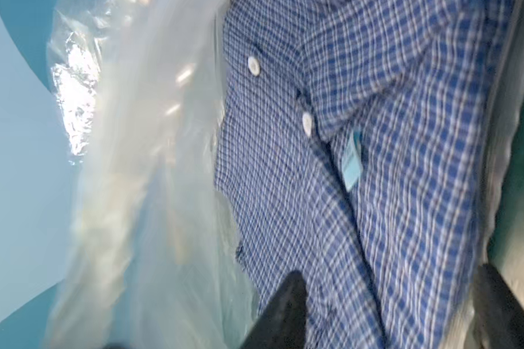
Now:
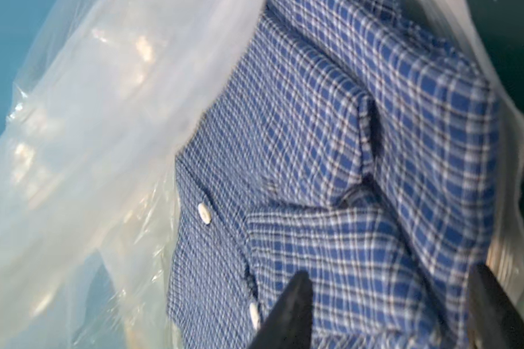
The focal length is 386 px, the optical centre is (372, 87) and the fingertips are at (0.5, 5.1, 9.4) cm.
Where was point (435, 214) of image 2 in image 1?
out of view
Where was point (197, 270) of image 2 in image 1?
[246, 127]
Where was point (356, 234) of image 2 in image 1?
out of view
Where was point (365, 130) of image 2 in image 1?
out of view
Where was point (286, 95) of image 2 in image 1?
out of view
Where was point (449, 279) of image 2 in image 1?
out of view
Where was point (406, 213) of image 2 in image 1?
out of view
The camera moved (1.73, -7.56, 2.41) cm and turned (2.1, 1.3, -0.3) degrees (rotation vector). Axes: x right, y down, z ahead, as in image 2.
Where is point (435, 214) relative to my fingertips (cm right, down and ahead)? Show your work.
Same point in image 1: out of view, so can't triangulate
Depth ~ 10.8 cm
Right of the camera ~ 1.8 cm
Down from the camera ~ 3.3 cm
From the fingertips = (right, down, depth) - fingertips = (1.8, 3.3, 10.8) - (0.5, 5.1, 9.4) = (1.3, -1.8, 1.4) cm
If I closed now, would that point be between the fingertips? no
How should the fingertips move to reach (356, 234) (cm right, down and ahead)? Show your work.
Same point in image 1: out of view, so can't triangulate
Depth ~ 12.7 cm
Right of the camera ~ -0.5 cm
Down from the camera ~ 4.5 cm
From the fingertips = (right, down, depth) - fingertips = (-0.5, 4.5, 12.7) - (0.5, 5.1, 9.4) = (-1.0, -0.6, 3.3) cm
If I closed now, would that point be between the fingertips? no
